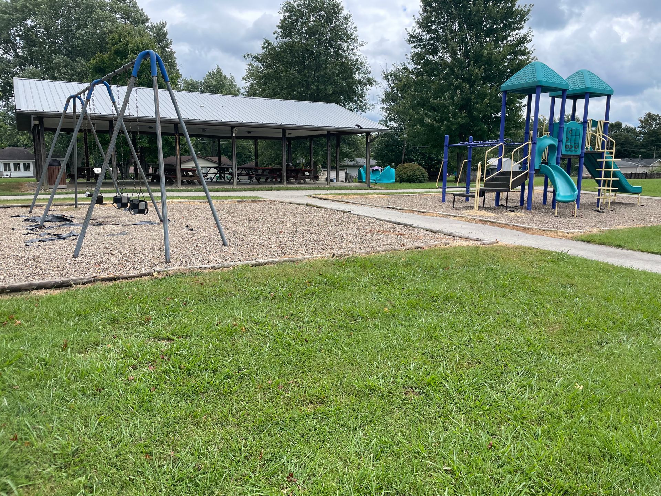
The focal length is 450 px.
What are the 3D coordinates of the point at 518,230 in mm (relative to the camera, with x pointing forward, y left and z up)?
(8938, -3703, 335)

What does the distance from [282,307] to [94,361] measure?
1470mm

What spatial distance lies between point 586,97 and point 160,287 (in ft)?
47.5

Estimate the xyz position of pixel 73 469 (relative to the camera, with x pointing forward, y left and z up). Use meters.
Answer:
(1.95, 1.10, -0.95)

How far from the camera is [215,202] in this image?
13.8 m

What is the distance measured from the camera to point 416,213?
11.7 meters

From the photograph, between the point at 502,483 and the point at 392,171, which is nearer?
the point at 502,483

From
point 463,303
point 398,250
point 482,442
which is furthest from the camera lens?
point 398,250

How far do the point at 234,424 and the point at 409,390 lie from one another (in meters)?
1.01

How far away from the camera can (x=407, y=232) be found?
791cm

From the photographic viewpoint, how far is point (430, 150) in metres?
34.0

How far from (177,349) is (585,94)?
15.1m

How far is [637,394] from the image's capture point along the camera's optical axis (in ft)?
8.54

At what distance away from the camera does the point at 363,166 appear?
171ft

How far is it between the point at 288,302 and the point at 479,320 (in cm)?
159

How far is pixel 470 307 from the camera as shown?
3.95 meters

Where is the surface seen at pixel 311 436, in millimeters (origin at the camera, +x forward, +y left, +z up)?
(2232, 94, -923)

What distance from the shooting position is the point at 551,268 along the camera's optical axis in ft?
16.9

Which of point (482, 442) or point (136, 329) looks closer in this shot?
point (482, 442)

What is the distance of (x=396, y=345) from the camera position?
3193 mm

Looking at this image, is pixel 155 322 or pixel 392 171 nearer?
pixel 155 322

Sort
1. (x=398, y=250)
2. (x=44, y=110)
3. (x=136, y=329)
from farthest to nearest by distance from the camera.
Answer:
1. (x=44, y=110)
2. (x=398, y=250)
3. (x=136, y=329)

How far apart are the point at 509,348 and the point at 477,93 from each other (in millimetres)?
26131
